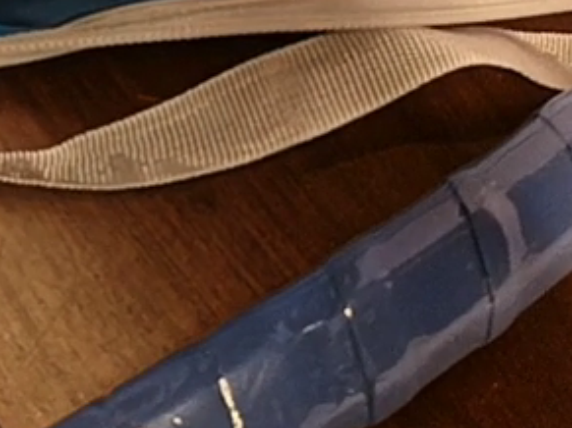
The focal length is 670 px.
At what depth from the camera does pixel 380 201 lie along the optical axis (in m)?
0.128

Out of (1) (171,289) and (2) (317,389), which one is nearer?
(2) (317,389)

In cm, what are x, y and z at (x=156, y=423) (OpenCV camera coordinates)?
(-1.8, 3.0, 9.0)

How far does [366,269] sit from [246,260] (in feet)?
0.106

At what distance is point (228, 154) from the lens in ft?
0.407

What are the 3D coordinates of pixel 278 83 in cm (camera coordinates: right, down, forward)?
(-0.1, -2.5, 12.5)

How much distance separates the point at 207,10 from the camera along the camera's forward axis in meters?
0.111

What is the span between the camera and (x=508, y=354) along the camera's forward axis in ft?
0.409

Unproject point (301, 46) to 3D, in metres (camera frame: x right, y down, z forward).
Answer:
(0.003, -0.032, 0.124)

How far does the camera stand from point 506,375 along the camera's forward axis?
12.4 cm

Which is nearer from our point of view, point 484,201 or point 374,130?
point 484,201

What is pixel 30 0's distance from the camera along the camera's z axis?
10.6 centimetres

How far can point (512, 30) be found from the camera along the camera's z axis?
132 mm

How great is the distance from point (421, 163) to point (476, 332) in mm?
40

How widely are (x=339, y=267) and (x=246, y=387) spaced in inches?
0.88

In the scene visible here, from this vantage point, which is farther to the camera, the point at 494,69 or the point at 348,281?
the point at 494,69

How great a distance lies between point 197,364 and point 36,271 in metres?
0.045

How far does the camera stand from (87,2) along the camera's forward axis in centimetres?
10.8

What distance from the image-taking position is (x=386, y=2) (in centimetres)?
11.7

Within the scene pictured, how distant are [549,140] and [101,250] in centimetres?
8.3
